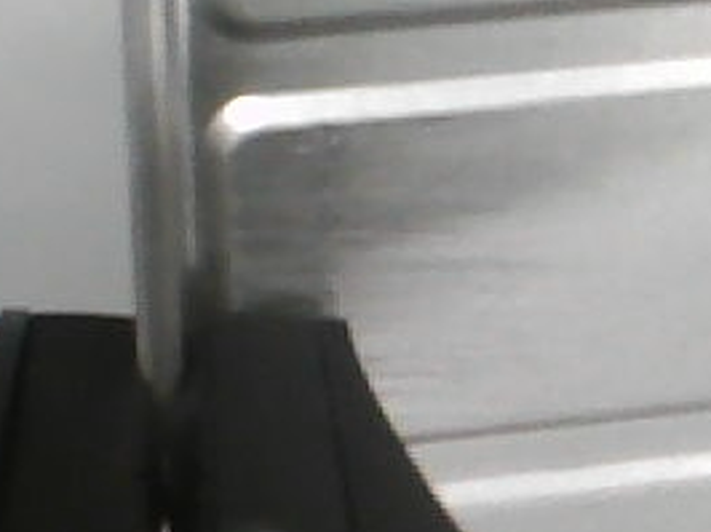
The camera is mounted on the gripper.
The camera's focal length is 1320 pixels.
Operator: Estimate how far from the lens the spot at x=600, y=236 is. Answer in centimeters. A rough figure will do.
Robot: 13 centimeters
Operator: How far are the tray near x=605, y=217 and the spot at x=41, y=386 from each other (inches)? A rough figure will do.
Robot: 2 inches
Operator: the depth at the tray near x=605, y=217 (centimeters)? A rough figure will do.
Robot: 13 centimeters
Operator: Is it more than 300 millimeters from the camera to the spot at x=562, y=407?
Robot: no
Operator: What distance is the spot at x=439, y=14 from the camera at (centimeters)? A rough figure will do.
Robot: 12 centimeters
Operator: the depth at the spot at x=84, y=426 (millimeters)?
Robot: 97 millimeters
